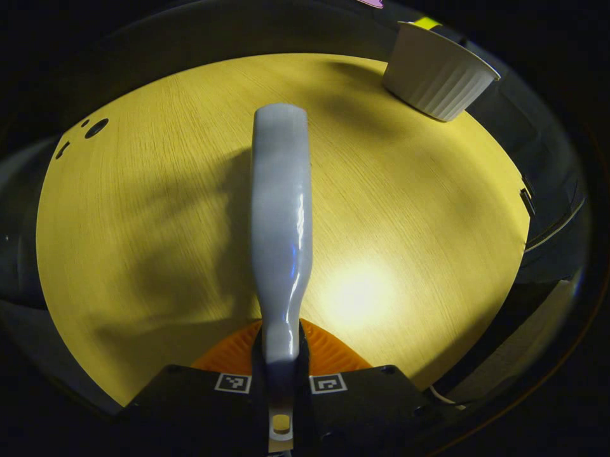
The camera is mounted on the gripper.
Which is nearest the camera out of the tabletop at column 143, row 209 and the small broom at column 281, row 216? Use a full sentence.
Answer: Of the tabletop at column 143, row 209 and the small broom at column 281, row 216, the camera is closer to the small broom.
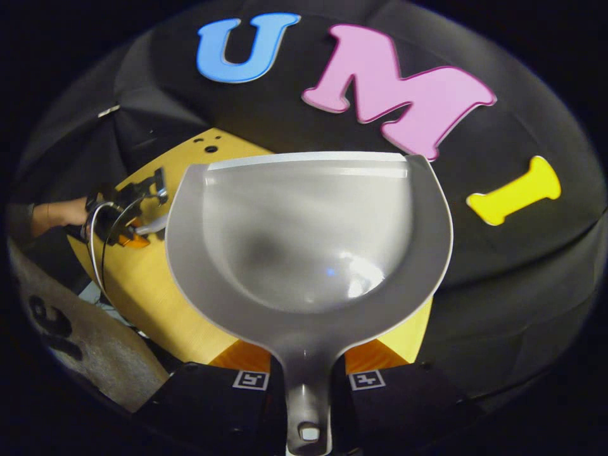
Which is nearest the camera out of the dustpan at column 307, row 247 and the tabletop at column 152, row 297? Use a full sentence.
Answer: Of the dustpan at column 307, row 247 and the tabletop at column 152, row 297, the camera is closer to the dustpan.
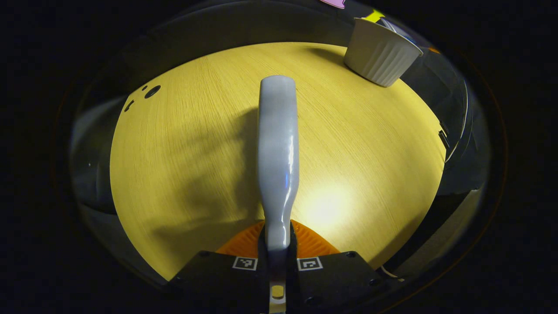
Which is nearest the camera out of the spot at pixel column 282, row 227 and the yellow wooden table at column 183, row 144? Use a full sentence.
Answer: Of the spot at pixel column 282, row 227 and the yellow wooden table at column 183, row 144, the camera is closer to the spot at pixel column 282, row 227.
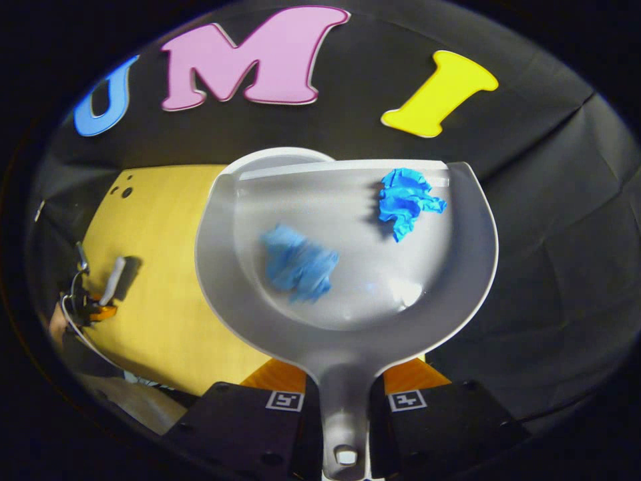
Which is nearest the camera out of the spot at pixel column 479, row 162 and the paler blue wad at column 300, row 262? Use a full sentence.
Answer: Of the spot at pixel column 479, row 162 and the paler blue wad at column 300, row 262, the camera is closer to the paler blue wad at column 300, row 262.
